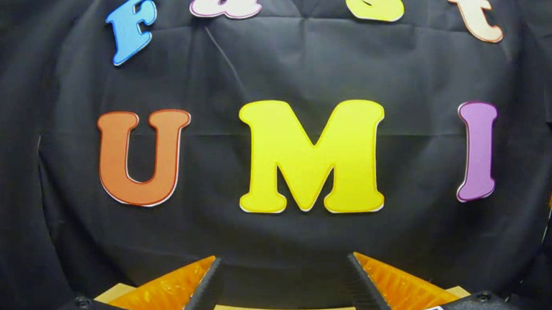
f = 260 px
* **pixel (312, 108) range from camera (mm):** 508
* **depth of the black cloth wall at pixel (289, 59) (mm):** 520
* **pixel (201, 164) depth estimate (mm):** 538
